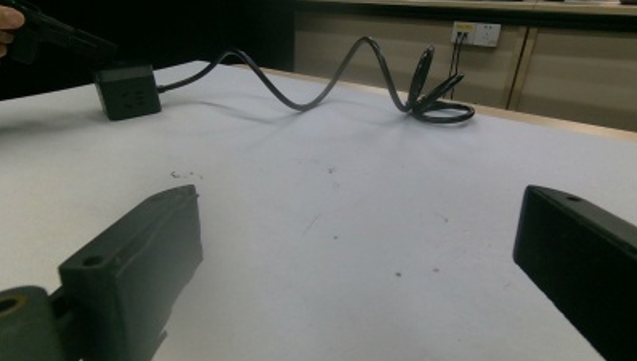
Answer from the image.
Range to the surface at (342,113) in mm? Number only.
417
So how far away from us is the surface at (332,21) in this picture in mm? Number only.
1651
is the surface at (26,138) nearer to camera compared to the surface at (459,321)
Nope
